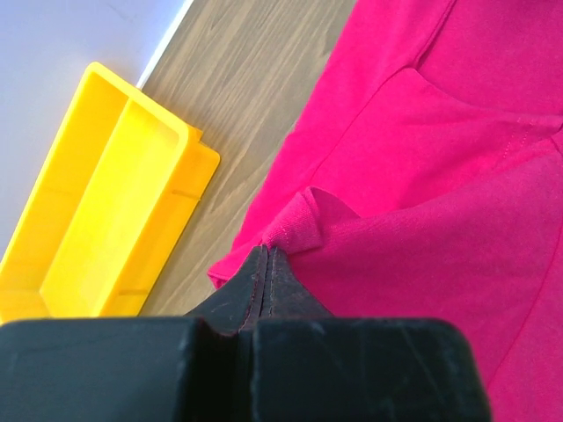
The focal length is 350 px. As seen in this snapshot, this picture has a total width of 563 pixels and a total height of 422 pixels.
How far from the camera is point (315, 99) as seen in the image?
0.978ft

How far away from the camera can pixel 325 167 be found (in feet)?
0.933

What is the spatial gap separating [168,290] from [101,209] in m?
0.182

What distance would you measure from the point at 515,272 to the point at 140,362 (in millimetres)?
232

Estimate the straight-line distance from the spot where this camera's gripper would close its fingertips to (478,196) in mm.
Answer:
133

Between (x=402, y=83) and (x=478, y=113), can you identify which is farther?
(x=402, y=83)

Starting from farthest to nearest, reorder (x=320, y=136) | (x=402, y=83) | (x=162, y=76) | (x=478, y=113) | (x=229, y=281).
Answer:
(x=162, y=76)
(x=320, y=136)
(x=402, y=83)
(x=478, y=113)
(x=229, y=281)

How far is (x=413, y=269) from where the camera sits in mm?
209

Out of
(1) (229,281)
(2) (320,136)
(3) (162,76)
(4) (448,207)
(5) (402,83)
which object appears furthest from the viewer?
(3) (162,76)

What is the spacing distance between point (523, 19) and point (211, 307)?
276mm

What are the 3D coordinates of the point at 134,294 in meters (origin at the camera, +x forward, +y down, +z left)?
(0.369, 0.085, 0.161)

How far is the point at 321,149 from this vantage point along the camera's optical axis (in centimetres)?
28.9

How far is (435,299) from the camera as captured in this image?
0.216m

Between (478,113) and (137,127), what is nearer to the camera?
(478,113)

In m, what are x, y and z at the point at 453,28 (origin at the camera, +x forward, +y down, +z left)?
(0.251, -0.138, -0.125)

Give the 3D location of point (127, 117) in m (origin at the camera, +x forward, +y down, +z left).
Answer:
(0.473, -0.137, 0.217)

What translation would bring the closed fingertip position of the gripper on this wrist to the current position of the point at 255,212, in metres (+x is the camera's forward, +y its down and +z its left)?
(0.160, -0.020, 0.019)

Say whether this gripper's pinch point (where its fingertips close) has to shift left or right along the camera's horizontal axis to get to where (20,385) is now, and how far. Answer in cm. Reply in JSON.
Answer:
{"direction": "left", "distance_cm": 1.8}

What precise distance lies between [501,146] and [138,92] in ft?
1.106

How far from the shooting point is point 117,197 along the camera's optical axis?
0.457 meters

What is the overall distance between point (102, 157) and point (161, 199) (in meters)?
0.231

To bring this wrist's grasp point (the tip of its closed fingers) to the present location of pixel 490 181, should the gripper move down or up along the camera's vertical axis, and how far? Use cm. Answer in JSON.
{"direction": "up", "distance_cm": 3.7}

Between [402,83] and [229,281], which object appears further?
[402,83]

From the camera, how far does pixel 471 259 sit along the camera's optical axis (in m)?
0.208

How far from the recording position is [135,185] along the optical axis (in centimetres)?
43.8

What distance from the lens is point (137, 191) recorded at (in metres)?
0.435

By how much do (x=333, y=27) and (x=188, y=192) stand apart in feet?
0.684
